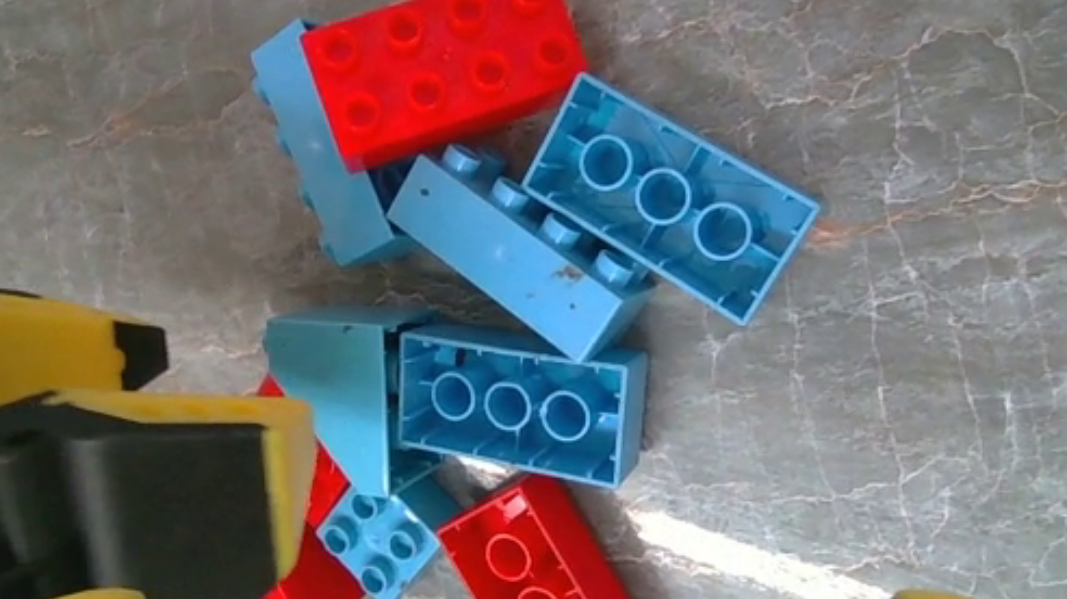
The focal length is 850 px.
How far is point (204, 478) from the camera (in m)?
0.157
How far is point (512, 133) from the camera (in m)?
0.232
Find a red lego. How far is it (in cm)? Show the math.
Position in the image: (423, 72)
Endpoints: (324, 104), (571, 24)
Size in pixels = sqrt((571 - 324)**2 + (104 - 24)**2) = 260 px
Actual size ~ 6.2 cm
Distance from the camera = focal length * actual size / size in pixels = 850 * 6.2 / 260 = 20.3 cm
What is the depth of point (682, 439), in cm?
22.6
